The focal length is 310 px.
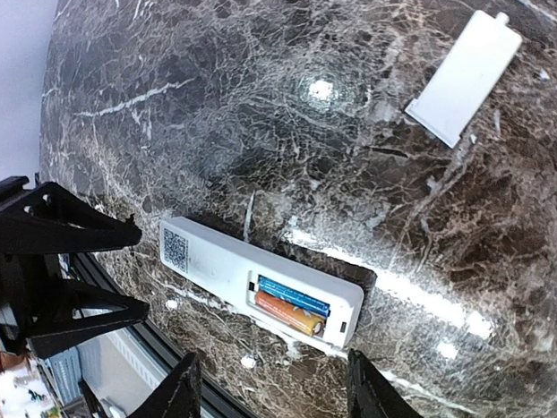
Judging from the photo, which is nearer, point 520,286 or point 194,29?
point 520,286

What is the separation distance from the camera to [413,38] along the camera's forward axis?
0.12m

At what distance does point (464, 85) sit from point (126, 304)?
21.4 cm

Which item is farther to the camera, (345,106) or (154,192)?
(154,192)

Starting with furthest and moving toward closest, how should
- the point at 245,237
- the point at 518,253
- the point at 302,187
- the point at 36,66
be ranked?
the point at 36,66 > the point at 245,237 > the point at 302,187 > the point at 518,253

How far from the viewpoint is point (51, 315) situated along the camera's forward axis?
0.473 ft

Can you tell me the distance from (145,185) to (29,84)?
52.4cm

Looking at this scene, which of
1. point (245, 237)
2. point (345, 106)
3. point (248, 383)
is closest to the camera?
point (345, 106)

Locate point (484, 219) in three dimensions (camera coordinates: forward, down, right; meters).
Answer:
(0.113, 0.004, 0.089)

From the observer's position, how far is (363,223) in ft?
0.48

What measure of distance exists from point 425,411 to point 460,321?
64 millimetres

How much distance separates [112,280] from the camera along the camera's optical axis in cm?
33.8

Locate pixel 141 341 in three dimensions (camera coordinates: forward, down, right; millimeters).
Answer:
(320, 160, -165)

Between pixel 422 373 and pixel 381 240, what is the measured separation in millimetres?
78

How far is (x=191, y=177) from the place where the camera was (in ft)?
0.71

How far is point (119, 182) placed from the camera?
0.28m

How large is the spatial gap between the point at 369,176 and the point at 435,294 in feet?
0.21

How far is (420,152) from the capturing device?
12.6 cm

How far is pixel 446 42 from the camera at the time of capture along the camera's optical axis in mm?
109

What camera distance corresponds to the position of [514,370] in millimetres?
106

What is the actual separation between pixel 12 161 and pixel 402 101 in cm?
76.5

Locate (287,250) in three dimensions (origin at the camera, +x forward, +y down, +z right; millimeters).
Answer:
(176, 24, 5)

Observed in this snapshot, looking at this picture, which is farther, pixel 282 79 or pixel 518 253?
pixel 282 79
